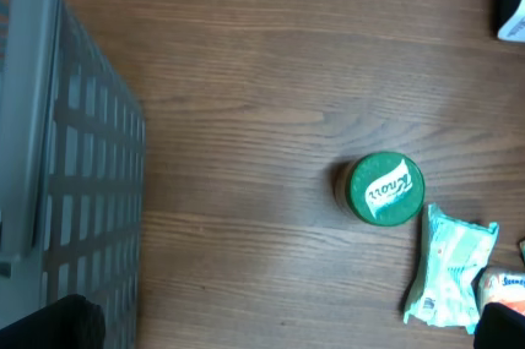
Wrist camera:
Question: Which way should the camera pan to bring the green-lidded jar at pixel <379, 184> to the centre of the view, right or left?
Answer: Right

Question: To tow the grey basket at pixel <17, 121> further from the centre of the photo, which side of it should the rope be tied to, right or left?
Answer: Left

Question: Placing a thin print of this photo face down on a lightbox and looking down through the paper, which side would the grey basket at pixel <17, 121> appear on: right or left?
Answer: Right

